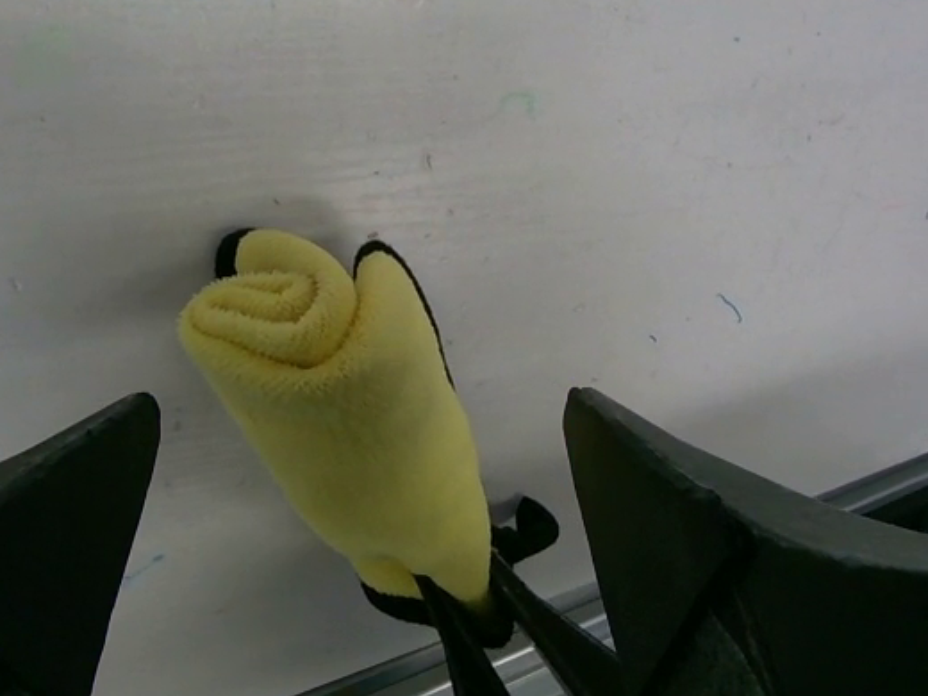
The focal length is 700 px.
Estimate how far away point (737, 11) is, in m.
0.25
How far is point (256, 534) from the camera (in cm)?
23.9
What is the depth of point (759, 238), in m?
0.30
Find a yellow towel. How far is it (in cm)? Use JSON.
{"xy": [323, 357], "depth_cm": 16.1}
